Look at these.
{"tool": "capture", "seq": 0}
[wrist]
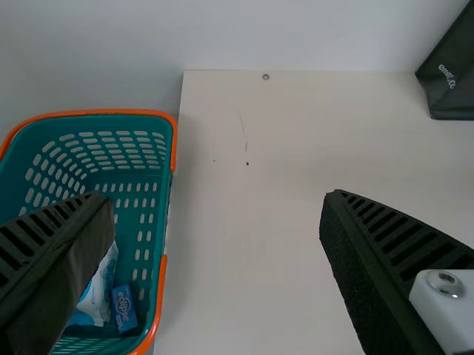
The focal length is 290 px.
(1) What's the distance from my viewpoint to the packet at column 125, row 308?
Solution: The depth of the packet at column 125, row 308 is 50.4 cm.
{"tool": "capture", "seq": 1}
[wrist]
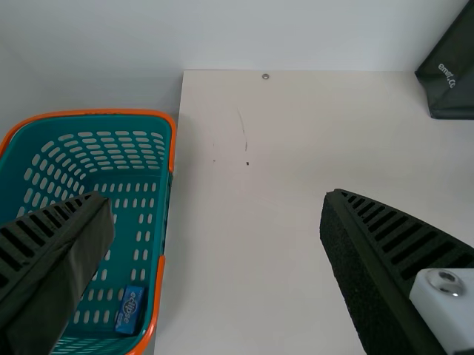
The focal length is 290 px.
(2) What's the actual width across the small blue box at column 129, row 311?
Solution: The small blue box at column 129, row 311 is roughly 3.8 cm across.
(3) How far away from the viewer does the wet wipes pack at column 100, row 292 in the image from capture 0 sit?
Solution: The distance between the lens and the wet wipes pack at column 100, row 292 in the image from capture 0 is 49.3 cm.
